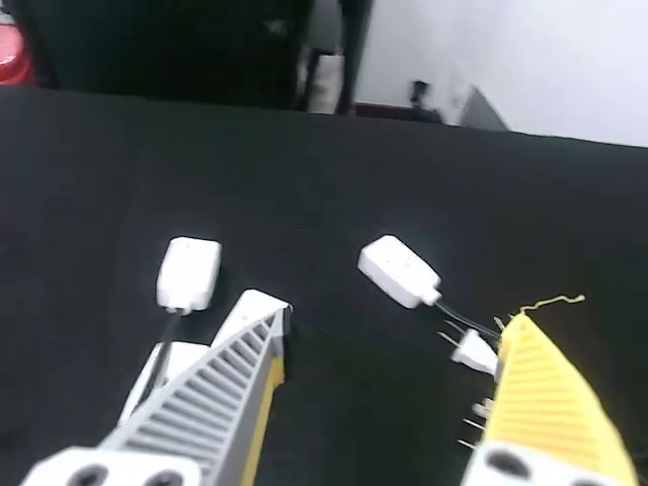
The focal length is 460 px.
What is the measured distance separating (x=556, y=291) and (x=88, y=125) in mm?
392

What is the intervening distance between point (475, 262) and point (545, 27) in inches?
30.02

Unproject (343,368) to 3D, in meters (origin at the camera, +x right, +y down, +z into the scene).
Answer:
(0.018, 0.077, 0.270)

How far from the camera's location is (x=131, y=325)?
0.268 metres

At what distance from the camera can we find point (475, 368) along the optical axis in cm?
28.2

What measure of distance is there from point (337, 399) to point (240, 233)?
0.136 meters

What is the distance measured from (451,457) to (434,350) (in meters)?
0.063

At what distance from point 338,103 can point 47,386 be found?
0.766m

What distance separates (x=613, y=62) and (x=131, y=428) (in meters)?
0.917

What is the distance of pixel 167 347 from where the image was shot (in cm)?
23.9

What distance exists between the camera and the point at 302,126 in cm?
43.7

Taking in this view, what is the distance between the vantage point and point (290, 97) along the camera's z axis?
2.565 ft

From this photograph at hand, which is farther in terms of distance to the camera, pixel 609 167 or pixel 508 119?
pixel 508 119

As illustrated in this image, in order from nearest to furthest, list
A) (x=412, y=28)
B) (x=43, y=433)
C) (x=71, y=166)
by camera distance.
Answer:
(x=43, y=433)
(x=71, y=166)
(x=412, y=28)

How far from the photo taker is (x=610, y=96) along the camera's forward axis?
77.0 centimetres

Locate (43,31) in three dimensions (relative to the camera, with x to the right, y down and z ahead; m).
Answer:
(-0.331, -0.250, 0.566)

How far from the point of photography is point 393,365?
277mm

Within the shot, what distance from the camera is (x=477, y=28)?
110.2 centimetres

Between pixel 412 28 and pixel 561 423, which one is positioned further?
pixel 412 28

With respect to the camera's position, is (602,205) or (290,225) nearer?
(290,225)

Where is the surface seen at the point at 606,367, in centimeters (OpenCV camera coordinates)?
(19.0, 8.5, 30.0)

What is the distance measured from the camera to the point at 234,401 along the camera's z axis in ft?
0.299

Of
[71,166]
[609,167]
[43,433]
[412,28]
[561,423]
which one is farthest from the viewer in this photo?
[412,28]
